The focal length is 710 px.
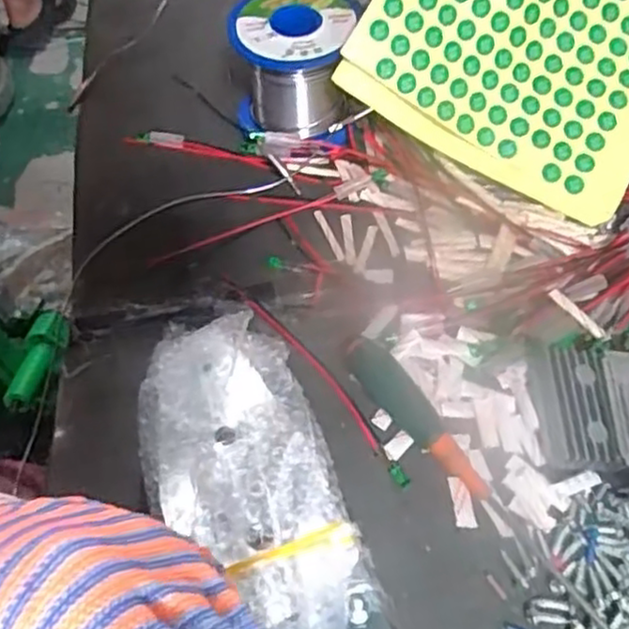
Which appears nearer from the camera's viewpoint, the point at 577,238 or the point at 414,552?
the point at 414,552

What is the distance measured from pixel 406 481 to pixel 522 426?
53 mm

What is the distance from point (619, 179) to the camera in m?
0.35

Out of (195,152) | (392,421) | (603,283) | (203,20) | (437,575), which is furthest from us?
(203,20)

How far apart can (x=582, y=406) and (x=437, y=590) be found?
3.55 inches

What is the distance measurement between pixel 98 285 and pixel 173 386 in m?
0.09

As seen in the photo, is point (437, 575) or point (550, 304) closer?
point (437, 575)

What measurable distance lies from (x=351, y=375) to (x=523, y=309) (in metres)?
0.08

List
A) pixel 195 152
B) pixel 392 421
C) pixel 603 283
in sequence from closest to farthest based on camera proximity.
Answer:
pixel 392 421 → pixel 603 283 → pixel 195 152

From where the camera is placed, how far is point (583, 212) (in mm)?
348

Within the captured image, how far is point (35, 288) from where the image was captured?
0.97 m

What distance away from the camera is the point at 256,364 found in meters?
0.28

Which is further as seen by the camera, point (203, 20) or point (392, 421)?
point (203, 20)

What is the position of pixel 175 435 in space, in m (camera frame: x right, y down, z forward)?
(-0.054, 0.046, 0.273)

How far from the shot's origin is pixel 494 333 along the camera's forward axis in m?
0.31

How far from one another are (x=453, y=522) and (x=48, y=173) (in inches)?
54.79

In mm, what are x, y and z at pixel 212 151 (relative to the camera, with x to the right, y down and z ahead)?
(-56, -90, 380)

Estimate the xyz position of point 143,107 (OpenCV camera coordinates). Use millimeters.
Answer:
(-103, -124, 411)

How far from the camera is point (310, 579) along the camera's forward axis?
240 mm

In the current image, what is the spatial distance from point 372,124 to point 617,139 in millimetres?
122

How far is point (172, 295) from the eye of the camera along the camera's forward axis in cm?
33.2

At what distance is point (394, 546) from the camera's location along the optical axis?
0.27 m

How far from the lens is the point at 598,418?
282 millimetres
